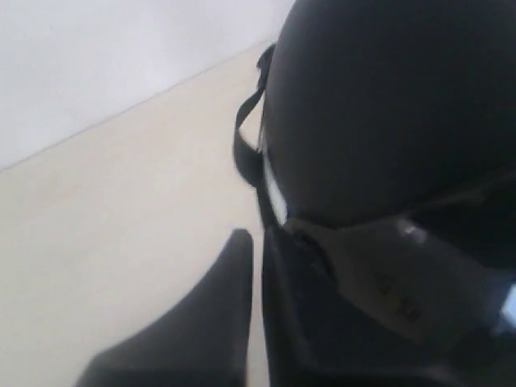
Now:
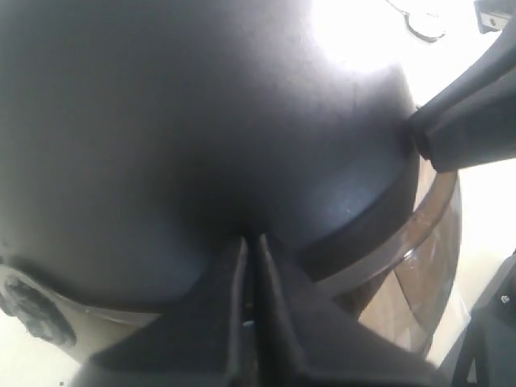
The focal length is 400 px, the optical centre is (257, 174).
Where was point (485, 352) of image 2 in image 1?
out of view
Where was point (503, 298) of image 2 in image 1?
out of view
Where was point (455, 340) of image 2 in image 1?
out of view
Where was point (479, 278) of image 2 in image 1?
out of view
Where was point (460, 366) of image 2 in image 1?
out of view
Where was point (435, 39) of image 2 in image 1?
out of view
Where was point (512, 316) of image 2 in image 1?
out of view
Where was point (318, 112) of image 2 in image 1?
out of view
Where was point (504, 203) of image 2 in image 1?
out of view
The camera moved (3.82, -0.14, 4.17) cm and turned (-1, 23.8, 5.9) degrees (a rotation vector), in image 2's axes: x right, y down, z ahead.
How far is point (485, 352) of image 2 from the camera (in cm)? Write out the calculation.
Match in image 1: out of view, so can't triangulate
Depth by eye ~ 50.2 cm
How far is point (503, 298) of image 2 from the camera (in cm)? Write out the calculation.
Match in image 1: out of view, so can't triangulate
Depth by eye ~ 50.8 cm
